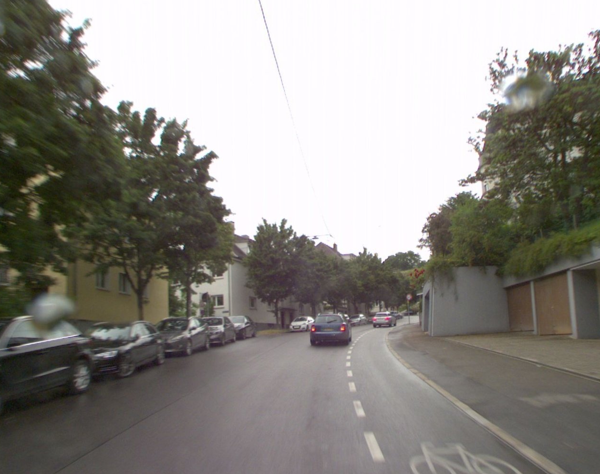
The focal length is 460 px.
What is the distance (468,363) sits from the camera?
36.5 feet

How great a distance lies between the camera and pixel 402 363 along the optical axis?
39.9ft

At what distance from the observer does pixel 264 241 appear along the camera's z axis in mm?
43597

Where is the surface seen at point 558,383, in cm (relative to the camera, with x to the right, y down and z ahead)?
(449, 252, 775)

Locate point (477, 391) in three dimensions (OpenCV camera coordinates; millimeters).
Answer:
(3000, 2593, 7539)

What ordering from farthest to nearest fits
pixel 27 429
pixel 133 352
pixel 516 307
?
1. pixel 516 307
2. pixel 133 352
3. pixel 27 429

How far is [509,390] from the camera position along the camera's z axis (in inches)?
298

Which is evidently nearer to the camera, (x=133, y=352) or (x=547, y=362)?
(x=547, y=362)

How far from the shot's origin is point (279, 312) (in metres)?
44.3

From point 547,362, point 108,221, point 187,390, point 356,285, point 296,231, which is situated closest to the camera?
point 187,390

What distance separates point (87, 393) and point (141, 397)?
1.70 m

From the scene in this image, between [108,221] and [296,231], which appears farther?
[296,231]

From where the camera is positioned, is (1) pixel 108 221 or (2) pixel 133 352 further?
(1) pixel 108 221

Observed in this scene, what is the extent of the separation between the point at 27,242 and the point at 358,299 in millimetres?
61248

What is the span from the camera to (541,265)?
18785 mm

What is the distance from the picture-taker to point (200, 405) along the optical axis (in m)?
7.05

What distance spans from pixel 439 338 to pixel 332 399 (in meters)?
14.4

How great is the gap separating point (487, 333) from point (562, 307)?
4.54 m

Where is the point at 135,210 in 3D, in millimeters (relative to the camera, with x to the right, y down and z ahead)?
(-6268, -923, 17898)

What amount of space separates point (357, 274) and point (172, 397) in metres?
61.0

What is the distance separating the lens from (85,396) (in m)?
8.64

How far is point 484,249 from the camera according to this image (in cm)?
2252

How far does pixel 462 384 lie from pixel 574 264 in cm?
1097
